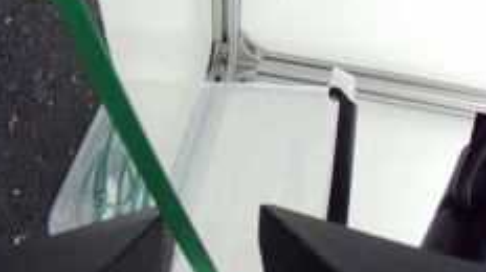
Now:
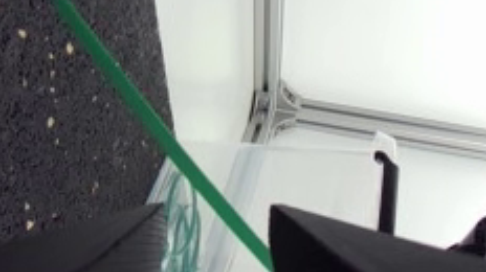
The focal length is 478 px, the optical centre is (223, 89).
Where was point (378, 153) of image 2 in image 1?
[333, 90]
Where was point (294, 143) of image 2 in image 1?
[254, 96]
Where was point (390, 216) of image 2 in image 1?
[347, 159]
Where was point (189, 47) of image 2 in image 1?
out of view
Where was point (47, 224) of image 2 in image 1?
out of view
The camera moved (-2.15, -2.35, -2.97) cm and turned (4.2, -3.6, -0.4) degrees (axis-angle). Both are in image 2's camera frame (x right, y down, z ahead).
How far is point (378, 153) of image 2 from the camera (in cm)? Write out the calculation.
Same point in image 1: (333, 90)
Lens distortion: too large to triangulate
Depth ≈ 33.3 cm
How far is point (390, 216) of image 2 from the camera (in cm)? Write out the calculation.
Same point in image 1: (347, 159)
Lens distortion: too large to triangulate
Depth ≈ 29.7 cm
